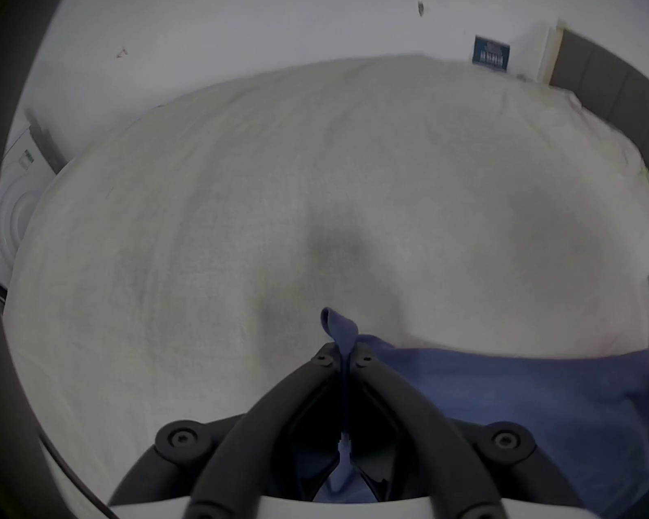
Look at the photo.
[INFO] distance camera to point [288, 182]: 8.1 inches.
[INFO] Euclidean point [223, 283]–point [153, 210]: 5.8 inches.
[INFO] depth reading for point [317, 286]: 6.1 inches.
[INFO] point [212, 361] observed depth: 5.3 inches.
[INFO] closer to viewer point [427, 164] vs point [223, 283]: Point [223, 283].
[INFO] viewer distance to point [153, 210]: 8.4 inches.
[INFO] 3D dist point [416, 195] to point [317, 286]: 4.5 inches.
